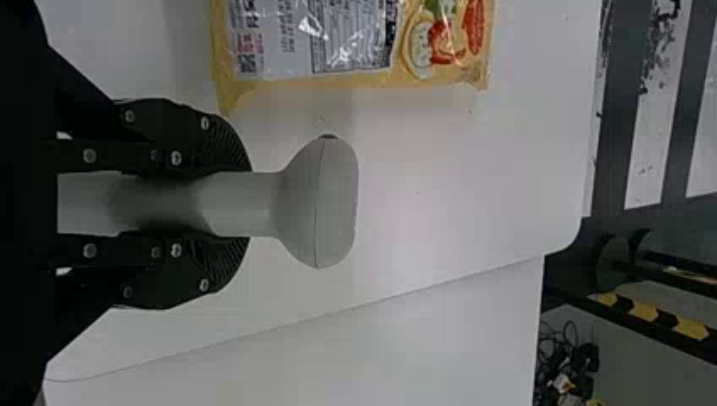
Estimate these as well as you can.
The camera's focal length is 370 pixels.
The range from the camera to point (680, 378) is sixty-eight inches.
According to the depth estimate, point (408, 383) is seventeen inches from the camera.
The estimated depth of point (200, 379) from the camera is twelve inches.
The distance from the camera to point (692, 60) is eighty-three inches.
